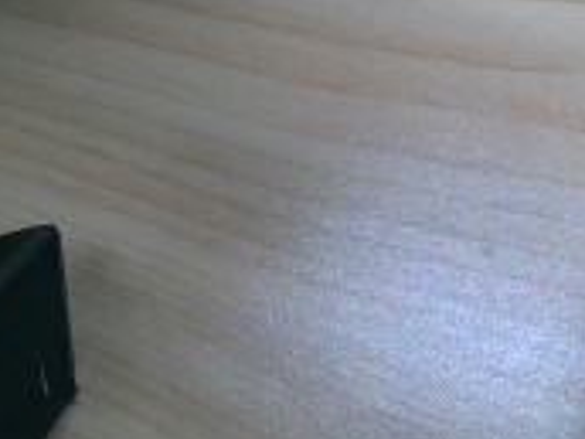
How far away from the viewer does the spot at (x=127, y=103) sit?
12.3 centimeters.
How far away from the viewer does the spot at (x=464, y=369) sit?
10.2 centimeters.
How far away from the viewer does the spot at (x=188, y=389) sit?
10.1 centimeters.
How far away from the viewer does the spot at (x=386, y=253) sit?
11.0 centimeters.
